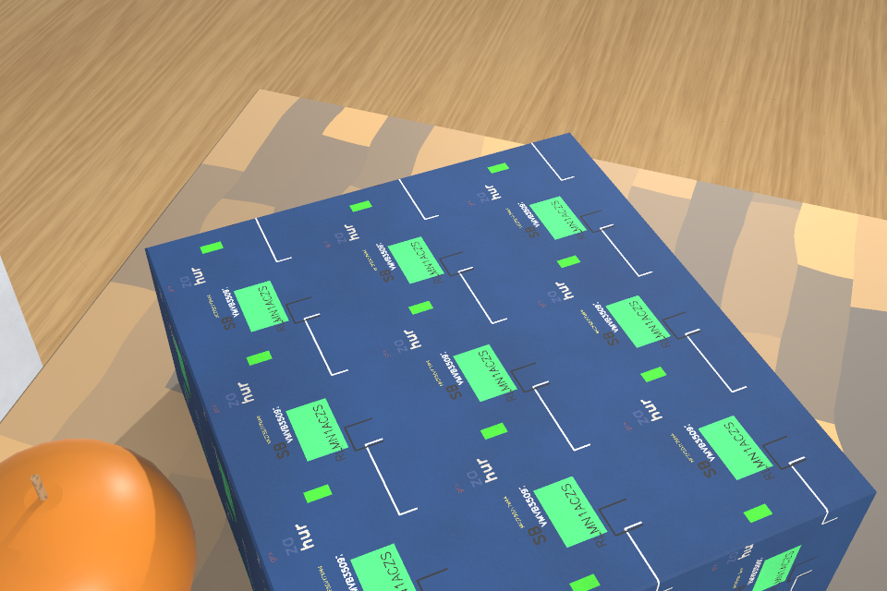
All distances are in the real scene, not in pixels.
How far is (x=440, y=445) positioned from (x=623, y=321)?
8.3cm

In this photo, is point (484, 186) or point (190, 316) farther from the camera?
point (484, 186)

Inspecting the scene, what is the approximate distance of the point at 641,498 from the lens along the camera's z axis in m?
0.327

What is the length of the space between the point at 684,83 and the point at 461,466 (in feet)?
5.432

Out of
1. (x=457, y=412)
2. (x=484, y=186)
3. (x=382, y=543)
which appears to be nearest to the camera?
(x=382, y=543)

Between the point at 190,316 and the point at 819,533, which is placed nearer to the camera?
the point at 819,533

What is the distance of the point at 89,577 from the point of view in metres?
0.321

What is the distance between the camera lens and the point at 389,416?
1.141 feet

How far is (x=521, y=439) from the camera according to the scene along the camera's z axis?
0.342m

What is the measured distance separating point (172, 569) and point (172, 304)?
9.2cm

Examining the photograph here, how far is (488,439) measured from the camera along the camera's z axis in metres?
0.342

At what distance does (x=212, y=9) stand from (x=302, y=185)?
1603 mm

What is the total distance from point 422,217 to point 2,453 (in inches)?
7.50

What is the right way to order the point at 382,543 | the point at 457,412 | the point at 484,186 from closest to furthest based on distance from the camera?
the point at 382,543 → the point at 457,412 → the point at 484,186

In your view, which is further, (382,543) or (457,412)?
(457,412)

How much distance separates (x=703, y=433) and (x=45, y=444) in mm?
212

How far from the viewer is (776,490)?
0.330 metres

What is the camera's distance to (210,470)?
16.77 inches

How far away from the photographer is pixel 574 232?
0.410 m

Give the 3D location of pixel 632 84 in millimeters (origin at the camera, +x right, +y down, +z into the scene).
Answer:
(325, -364, 1880)

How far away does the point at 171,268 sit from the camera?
1.293 feet

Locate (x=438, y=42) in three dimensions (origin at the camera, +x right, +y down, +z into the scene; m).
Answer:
(-0.009, -0.457, 1.966)

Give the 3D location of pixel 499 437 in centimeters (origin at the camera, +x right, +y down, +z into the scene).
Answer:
(1.8, 4.5, 34.3)
